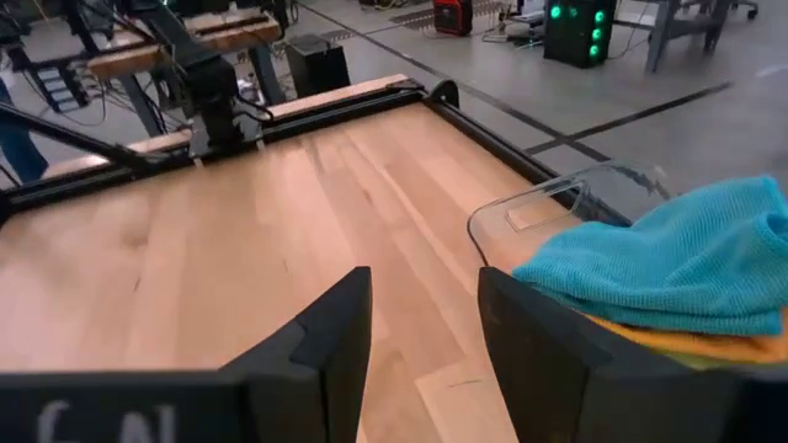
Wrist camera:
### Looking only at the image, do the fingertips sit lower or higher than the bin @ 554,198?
lower

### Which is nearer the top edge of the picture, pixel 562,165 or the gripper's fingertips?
pixel 562,165

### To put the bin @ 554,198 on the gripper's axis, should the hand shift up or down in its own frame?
down

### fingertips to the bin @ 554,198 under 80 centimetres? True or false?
true

